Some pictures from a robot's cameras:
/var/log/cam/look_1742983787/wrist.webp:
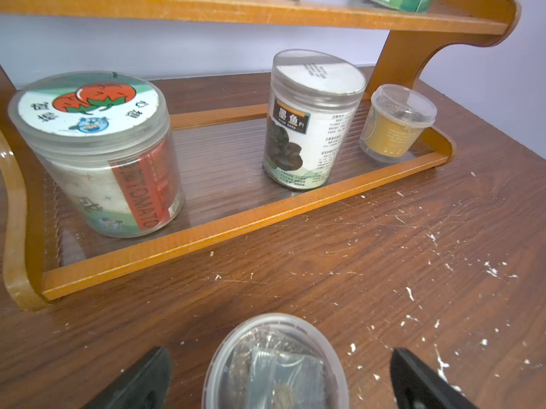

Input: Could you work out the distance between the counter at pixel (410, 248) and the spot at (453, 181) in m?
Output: 0.170
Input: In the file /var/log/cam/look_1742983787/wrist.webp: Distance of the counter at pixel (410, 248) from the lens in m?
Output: 0.253
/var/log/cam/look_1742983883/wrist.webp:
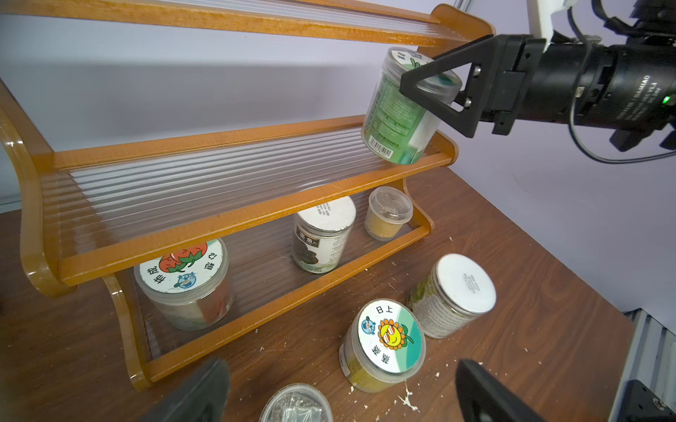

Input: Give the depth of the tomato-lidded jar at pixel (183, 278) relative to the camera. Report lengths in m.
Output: 0.236
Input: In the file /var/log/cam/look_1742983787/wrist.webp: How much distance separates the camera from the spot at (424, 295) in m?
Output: 0.218
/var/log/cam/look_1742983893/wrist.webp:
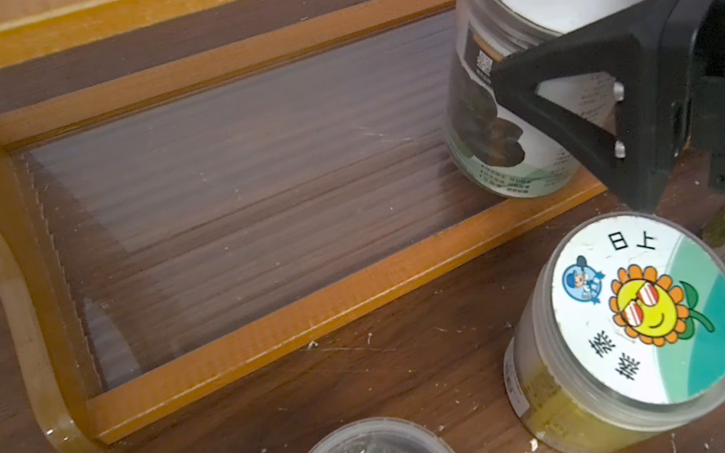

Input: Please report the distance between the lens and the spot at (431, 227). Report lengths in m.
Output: 0.290
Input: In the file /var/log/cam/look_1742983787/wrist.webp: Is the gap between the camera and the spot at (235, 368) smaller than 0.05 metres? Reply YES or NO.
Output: NO
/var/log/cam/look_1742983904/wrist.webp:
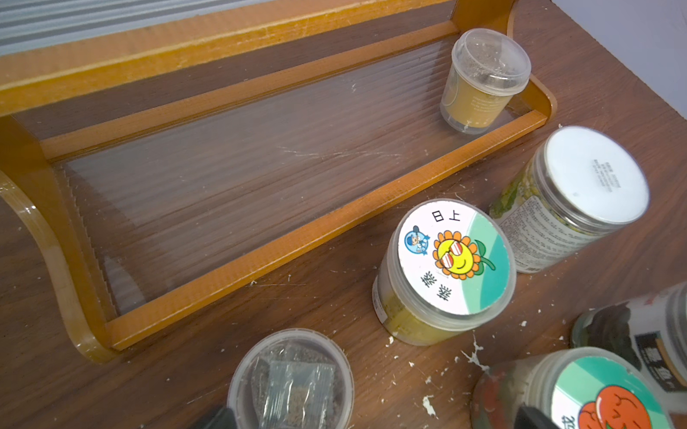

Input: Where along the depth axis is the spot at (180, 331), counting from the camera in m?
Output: 0.229
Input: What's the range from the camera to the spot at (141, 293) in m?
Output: 0.239
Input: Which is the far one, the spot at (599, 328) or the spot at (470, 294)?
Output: spot at (599, 328)
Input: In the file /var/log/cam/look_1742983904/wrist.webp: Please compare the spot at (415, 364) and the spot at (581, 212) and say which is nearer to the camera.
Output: spot at (581, 212)
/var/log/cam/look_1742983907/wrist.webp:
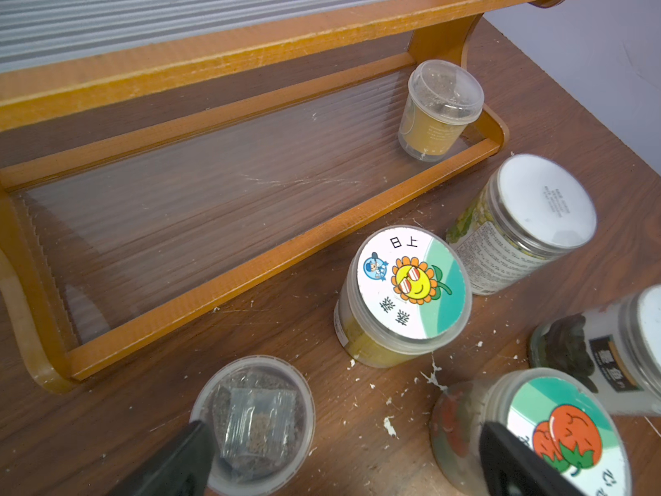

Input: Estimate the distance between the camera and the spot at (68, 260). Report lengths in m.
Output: 0.239
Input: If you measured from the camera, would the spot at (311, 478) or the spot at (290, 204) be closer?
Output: spot at (311, 478)
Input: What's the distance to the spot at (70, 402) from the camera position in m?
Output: 0.198
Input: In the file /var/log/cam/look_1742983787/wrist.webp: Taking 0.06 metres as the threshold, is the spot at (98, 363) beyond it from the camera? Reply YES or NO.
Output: YES
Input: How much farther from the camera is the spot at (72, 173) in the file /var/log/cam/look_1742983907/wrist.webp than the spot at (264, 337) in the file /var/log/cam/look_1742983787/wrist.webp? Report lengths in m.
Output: 0.159
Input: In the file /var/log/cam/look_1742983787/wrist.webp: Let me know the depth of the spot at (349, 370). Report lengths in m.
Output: 0.168
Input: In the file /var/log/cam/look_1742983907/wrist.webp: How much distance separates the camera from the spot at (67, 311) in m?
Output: 0.220
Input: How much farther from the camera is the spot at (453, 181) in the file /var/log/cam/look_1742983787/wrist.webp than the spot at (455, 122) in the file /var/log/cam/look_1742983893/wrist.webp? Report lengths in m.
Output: 0.085
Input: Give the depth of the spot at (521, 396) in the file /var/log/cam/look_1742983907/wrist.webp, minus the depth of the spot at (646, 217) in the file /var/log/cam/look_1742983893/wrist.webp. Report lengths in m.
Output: -0.034
